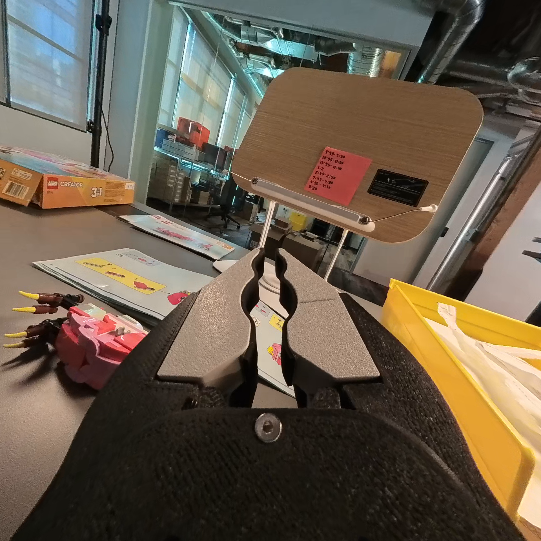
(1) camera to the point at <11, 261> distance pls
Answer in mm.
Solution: I'd estimate 247 millimeters.
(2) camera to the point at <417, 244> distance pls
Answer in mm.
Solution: I'd estimate 3602 millimeters.
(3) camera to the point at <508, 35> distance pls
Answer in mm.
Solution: I'd estimate 2303 millimeters.
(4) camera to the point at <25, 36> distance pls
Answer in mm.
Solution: I'd estimate 2098 millimeters.
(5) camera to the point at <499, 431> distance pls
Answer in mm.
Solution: I'd estimate 106 millimeters.
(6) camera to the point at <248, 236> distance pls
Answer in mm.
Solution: I'd estimate 3943 millimeters.
